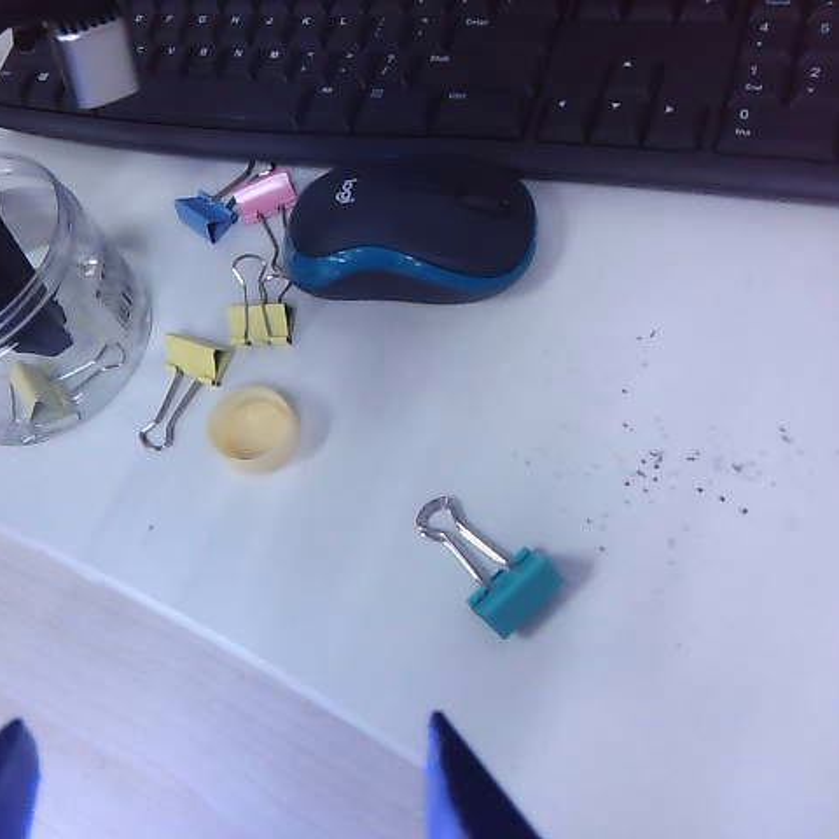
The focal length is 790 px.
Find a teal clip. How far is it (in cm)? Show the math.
Pixel: (507, 595)
Edge pixels: (428, 501), (538, 611)
Size in the image = √((538 - 428)² + (611 - 501)²) = 156 px
Actual size ≈ 5.1 cm
Distance = focal length · actual size / size in the image = 790 · 5.1 / 156 = 25.8 cm
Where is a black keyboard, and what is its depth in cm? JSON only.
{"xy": [687, 95], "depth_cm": 29.3}
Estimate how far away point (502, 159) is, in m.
0.312
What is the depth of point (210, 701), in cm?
32.1
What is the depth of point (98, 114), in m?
0.394
